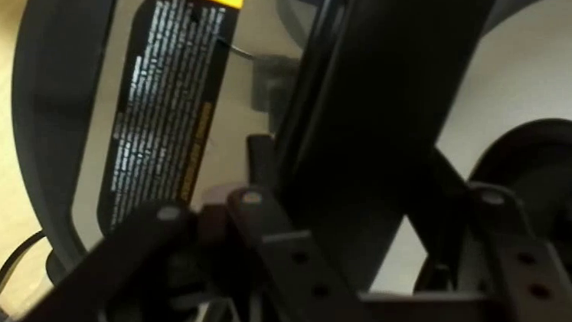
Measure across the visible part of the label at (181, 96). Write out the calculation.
Actual span ~ 3.5 cm
Edges: (122, 80), (215, 105)
Span in pixels = sqrt((215 - 122)**2 + (105 - 80)**2) = 96 px
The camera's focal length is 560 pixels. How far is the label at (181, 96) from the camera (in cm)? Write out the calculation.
Distance from the camera = focal length * actual span / span in pixels = 560 * 3.5 / 96 = 20.4 cm
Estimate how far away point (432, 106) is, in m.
0.15
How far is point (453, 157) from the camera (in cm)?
19.0
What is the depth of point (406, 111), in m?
0.15
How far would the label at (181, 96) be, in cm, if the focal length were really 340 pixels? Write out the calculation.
Distance from the camera = focal length * actual span / span in pixels = 340 * 3.5 / 96 = 12.4 cm
